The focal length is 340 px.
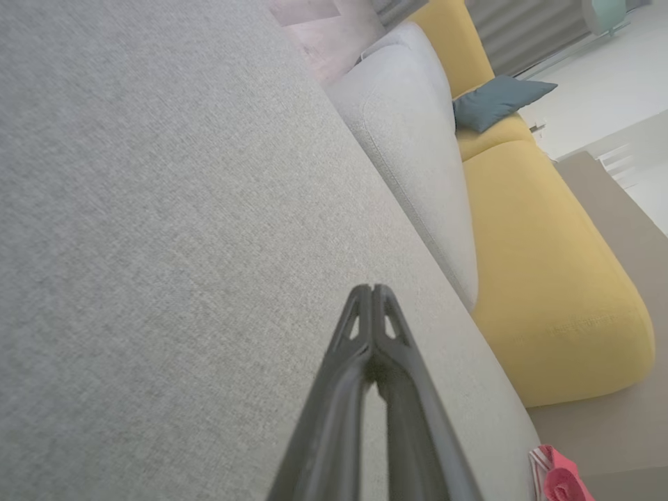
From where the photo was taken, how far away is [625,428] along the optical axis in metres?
0.707

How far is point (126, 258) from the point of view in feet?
0.496

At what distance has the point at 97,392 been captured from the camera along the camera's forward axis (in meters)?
0.128

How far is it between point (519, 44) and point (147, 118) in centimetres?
387.0

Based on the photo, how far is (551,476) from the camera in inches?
16.55

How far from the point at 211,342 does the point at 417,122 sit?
0.791 m

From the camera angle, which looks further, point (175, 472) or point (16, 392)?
point (175, 472)

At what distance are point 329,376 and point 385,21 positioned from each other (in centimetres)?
384.5

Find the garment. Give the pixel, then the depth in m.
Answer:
[555, 477], 0.418 m

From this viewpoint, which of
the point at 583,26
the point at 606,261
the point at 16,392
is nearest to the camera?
the point at 16,392

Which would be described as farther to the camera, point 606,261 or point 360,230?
point 606,261

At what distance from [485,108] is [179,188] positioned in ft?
6.268

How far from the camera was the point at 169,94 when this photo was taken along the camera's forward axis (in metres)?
0.204

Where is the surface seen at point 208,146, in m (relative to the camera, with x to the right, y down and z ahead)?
(-0.073, -0.061, 0.210)

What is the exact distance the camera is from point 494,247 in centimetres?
99.3

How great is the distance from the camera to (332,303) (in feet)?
0.794

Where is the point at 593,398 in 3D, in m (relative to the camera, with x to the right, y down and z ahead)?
(0.682, 0.389, 0.796)

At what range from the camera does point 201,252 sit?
0.178 m
